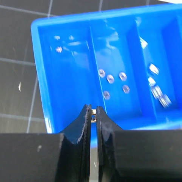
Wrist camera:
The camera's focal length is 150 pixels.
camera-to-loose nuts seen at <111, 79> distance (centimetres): 30.6
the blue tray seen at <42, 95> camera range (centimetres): 21.8
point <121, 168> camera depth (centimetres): 3.2
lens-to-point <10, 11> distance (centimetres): 31.2
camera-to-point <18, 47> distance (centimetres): 30.6
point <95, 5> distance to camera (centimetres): 32.4
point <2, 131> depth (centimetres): 29.1
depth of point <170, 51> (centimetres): 30.0
